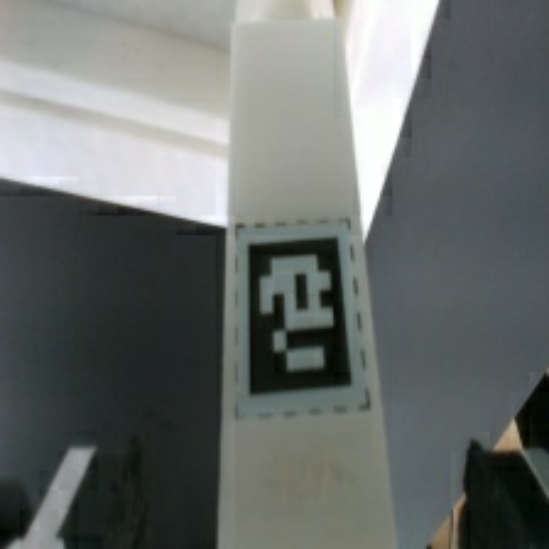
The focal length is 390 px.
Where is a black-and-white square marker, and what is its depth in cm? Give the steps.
Position in the image: (300, 341)
Endpoints: (237, 322), (357, 314)
Size in pixels = sqrt((357 - 237)**2 + (322 - 314)**2) = 120 px
Actual size ~ 2.5 cm
Distance = focal length * actual size / size in pixels = 390 * 2.5 / 120 = 8.1 cm
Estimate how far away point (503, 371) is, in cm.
26.3
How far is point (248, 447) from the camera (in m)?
0.07
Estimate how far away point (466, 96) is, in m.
0.17
